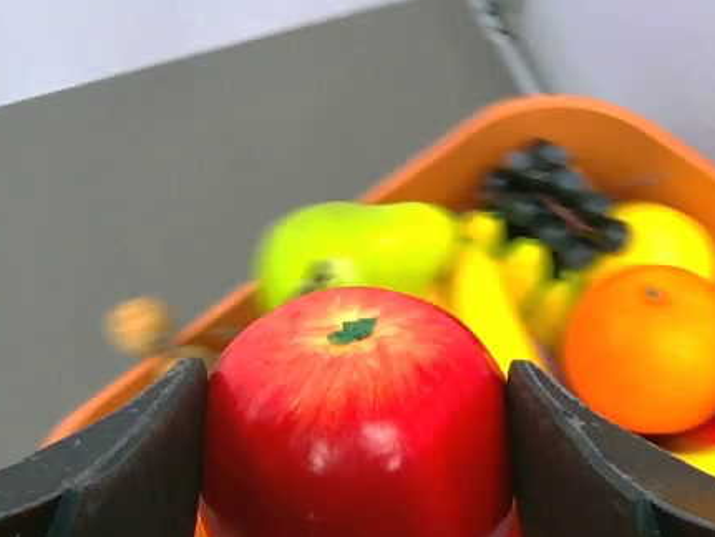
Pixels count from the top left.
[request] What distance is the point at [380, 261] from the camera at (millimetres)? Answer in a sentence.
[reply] The camera is separated from the point at [380, 261] by 265 mm.
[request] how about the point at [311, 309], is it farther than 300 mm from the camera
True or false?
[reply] False.
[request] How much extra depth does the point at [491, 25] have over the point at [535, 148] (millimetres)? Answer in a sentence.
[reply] The depth gap between the point at [535, 148] and the farther point at [491, 25] is 288 mm.
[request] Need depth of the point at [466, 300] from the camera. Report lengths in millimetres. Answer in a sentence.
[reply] From the viewpoint of this photo, the point at [466, 300] is 320 mm away.
